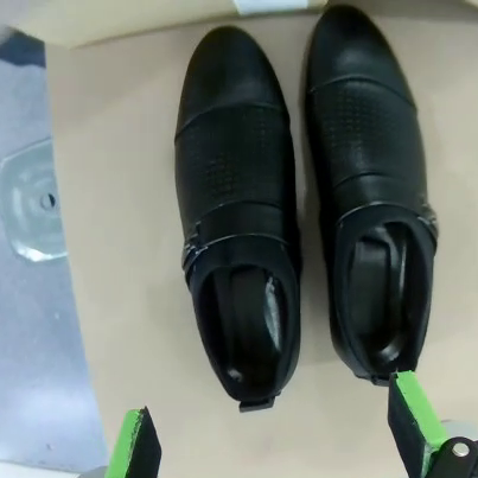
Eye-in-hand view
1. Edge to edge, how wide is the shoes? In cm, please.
It's about 8 centimetres across.
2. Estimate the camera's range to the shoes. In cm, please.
It's 26 centimetres away.
